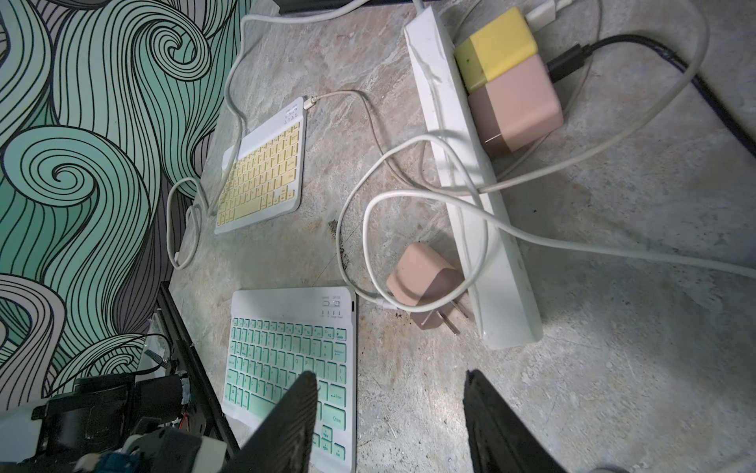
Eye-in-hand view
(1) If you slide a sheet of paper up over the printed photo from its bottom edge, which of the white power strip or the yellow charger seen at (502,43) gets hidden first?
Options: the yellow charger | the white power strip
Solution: the white power strip
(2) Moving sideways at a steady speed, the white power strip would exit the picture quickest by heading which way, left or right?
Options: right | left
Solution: right
